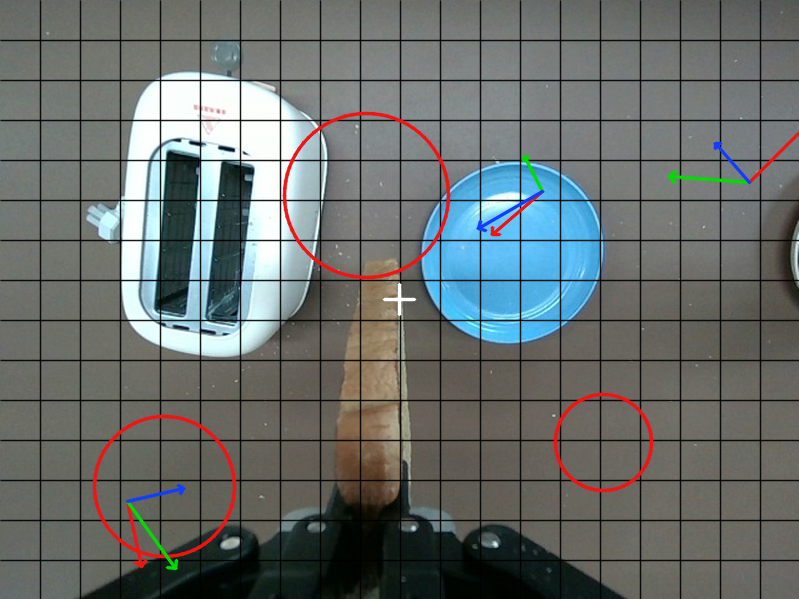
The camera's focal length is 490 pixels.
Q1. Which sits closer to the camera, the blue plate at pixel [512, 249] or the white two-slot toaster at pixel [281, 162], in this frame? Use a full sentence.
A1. Out of the blue plate at pixel [512, 249] and the white two-slot toaster at pixel [281, 162], closest to the camera is the white two-slot toaster.

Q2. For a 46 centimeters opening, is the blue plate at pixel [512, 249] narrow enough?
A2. Yes

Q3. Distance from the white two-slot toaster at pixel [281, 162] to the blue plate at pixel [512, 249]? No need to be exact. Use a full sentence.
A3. The blue plate at pixel [512, 249] and the white two-slot toaster at pixel [281, 162] are 28 centimeters apart.

